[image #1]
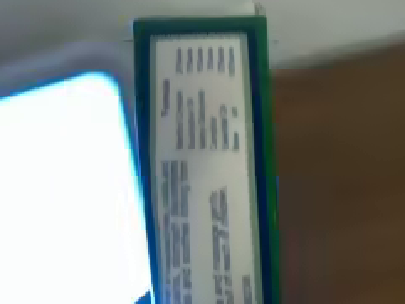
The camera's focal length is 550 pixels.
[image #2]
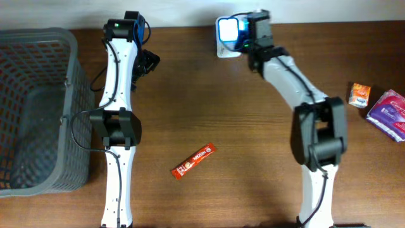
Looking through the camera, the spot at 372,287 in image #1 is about 211 mm away.
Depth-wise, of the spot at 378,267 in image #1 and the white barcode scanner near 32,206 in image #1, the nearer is the white barcode scanner near 32,206 in image #1.
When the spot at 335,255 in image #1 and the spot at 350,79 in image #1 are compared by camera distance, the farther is the spot at 350,79 in image #1.
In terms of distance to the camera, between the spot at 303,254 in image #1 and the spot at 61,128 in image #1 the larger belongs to the spot at 303,254 in image #1.
